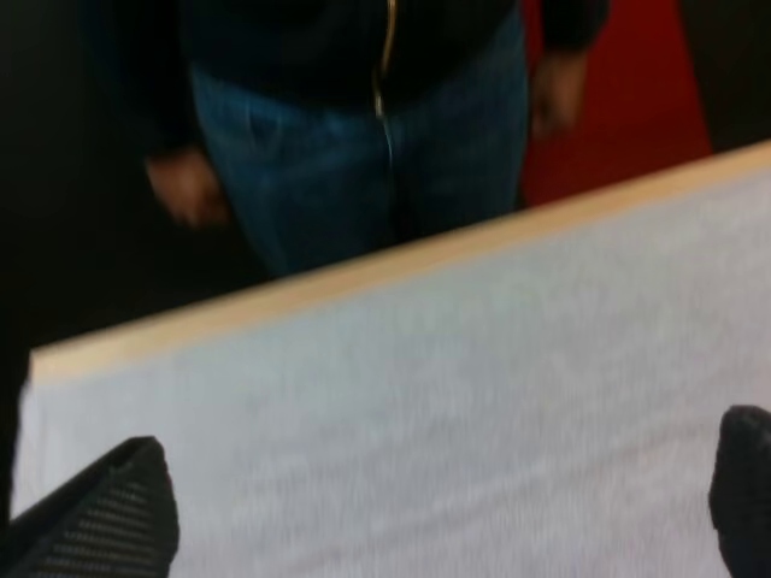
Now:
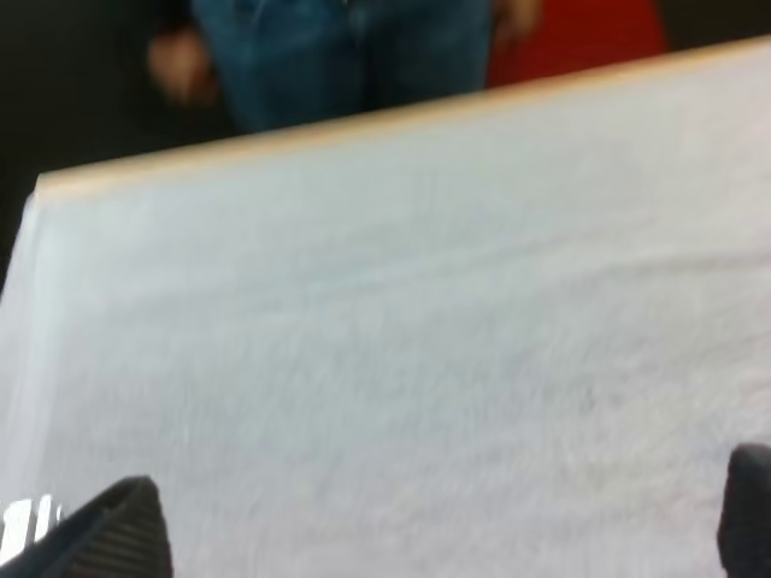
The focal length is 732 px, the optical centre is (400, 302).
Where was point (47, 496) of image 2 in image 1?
out of view
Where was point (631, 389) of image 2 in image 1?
out of view
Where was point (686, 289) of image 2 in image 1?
out of view
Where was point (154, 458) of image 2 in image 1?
out of view
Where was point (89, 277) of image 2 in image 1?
hidden
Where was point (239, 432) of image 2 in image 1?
out of view
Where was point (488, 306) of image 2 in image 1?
out of view
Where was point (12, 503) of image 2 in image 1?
out of view
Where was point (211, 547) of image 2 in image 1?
out of view
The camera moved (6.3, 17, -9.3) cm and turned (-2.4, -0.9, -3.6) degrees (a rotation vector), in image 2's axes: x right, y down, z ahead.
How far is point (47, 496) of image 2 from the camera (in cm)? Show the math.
In image 1: out of view, so can't triangulate
Depth by eye ≈ 48.6 cm
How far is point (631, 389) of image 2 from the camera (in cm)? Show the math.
In image 1: out of view, so can't triangulate
Depth by eye ≈ 49.3 cm
